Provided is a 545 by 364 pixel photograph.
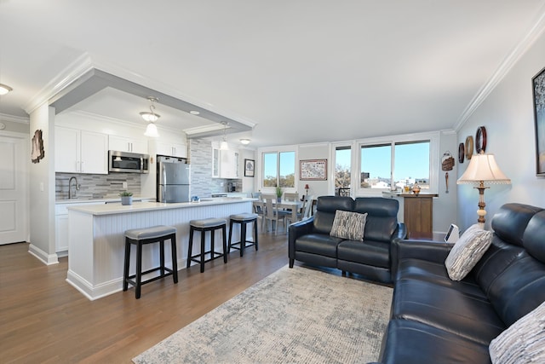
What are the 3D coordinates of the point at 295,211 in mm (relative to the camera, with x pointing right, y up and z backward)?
(525, -668, -5344)

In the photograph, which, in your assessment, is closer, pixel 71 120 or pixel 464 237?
pixel 464 237

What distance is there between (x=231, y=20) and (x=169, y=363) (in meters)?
2.45

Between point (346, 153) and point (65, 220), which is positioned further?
point (346, 153)

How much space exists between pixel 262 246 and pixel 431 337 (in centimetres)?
347

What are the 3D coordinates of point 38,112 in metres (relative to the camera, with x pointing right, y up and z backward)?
(-3.57, 1.05, -3.64)

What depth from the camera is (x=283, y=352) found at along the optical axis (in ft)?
5.60

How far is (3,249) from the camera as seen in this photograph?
162 inches

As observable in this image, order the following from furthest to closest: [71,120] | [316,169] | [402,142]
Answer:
[316,169]
[402,142]
[71,120]

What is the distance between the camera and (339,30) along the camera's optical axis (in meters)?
1.87

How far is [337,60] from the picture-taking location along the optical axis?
7.66ft

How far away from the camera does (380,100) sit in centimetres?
340

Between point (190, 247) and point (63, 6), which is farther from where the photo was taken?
point (190, 247)

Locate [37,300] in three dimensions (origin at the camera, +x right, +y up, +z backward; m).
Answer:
(-2.36, -1.19, -2.40)

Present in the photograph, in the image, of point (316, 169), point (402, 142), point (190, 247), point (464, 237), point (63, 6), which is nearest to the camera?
point (63, 6)

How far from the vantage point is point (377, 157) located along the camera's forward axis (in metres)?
6.13

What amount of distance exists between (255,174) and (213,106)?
4605mm

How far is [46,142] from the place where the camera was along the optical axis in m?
3.44

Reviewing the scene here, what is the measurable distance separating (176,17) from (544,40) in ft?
9.05

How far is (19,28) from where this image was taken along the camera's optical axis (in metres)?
1.91

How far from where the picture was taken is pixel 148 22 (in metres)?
1.80

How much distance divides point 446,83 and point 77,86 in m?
4.28

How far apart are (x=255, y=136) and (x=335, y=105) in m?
2.89
